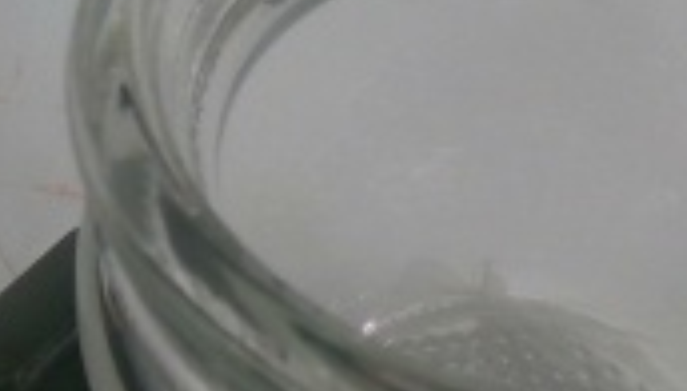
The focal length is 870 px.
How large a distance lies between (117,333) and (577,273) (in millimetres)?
121

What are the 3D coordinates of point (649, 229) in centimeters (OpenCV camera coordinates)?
(6.6, 0.7, 18.2)

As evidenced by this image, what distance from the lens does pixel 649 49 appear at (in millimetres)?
207

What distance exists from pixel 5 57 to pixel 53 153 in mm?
35

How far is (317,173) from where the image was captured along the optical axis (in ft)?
0.640

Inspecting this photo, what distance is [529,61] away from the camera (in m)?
0.208

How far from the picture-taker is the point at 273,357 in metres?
0.070

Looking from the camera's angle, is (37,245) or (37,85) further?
(37,85)

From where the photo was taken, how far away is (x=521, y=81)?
0.673 feet

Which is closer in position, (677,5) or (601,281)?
(601,281)

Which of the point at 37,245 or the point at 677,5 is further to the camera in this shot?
the point at 677,5

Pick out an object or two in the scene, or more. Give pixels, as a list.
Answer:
- glass jar (601, 217)

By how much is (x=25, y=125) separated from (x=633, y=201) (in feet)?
0.455

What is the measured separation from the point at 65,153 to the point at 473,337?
10.2 cm

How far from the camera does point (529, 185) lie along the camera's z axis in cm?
19.0

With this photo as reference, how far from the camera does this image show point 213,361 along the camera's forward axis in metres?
0.071

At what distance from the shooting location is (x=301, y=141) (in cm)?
20.0

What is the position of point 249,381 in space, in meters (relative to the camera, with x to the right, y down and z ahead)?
(-0.007, 0.015, 0.070)
